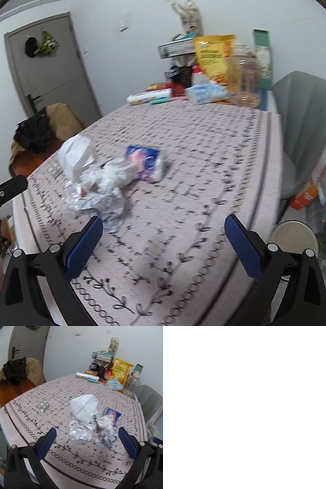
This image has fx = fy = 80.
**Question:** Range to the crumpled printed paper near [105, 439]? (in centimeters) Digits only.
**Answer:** 18.7

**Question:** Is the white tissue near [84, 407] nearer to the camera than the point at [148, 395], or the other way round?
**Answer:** white tissue near [84, 407]

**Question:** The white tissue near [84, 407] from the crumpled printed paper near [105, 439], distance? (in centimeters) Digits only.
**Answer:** 10.5

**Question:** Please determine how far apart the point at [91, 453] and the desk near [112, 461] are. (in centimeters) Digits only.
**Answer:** 7.1

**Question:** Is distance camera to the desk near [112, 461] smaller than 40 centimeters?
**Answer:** yep

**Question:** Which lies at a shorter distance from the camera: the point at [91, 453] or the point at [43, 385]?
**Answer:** point at [91, 453]

